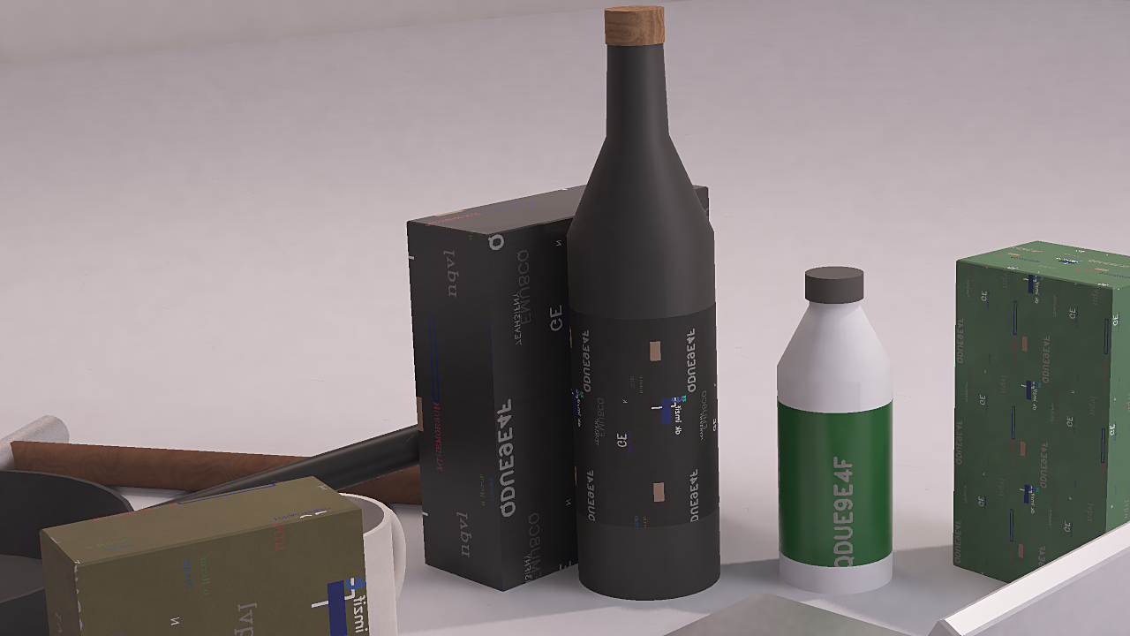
Please tell me the depth of the box seen at x=1039, y=405 as seen from the camera. I need it in millimeters. A rough figure will do. Format: JSON
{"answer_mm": 1016}
How far back from the lens is the bottle seen at x=643, y=343? I need it in millimeters. A rough figure will do. Format: JSON
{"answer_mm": 1016}
Quick one: depth of pixel x=781, y=361? I need it in millimeters. A rough figure will do. Format: JSON
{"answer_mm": 1047}
I want to know how far pixel x=764, y=182 is from the camera. I need it in millimeters. A rough figure will do. Format: JSON
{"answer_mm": 2238}
